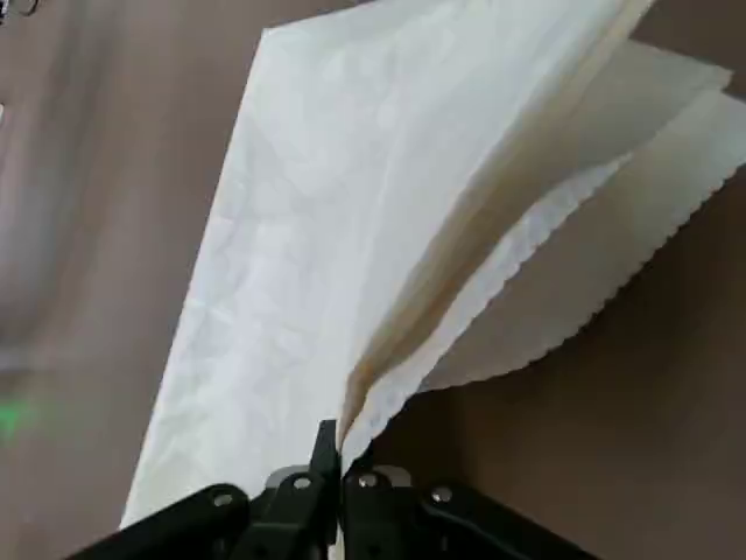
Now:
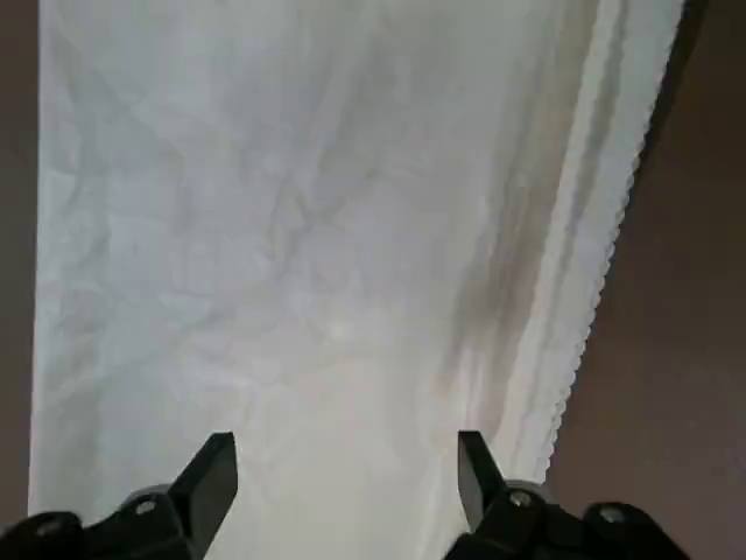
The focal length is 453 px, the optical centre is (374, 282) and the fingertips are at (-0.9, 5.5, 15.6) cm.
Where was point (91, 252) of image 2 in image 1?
[233, 285]
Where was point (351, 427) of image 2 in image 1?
out of view
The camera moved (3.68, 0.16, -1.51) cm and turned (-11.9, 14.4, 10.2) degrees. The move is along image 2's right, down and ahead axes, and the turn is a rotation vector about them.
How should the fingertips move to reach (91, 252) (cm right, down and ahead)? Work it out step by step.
Match in image 1: (233, 285)
Lens distortion: too large to triangulate
Depth ≈ 31.4 cm
Right of the camera ≈ -19.8 cm
Down from the camera ≈ -2.1 cm
From the fingertips = (right, down, depth) - fingertips = (-19.8, -2.1, 31.4) - (-0.9, 5.5, 15.6) = (-18.9, -7.6, 15.8) cm
Between the fingers? no
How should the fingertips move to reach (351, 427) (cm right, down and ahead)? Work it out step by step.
Match in image 1: out of view, so can't triangulate
Depth ≈ 24.4 cm
Right of the camera = (x - centre x) · depth / focal length = (351 - 374) · 24.4 / 453 = -1.2 cm
Down from the camera = (y - centre y) · depth / focal length = (427 - 282) · 24.4 / 453 = 7.8 cm
From the fingertips = (right, down, depth) - fingertips = (-1.2, 7.8, 24.4) - (-0.9, 5.5, 15.6) = (-0.3, 2.3, 8.8) cm
Between the fingers? no
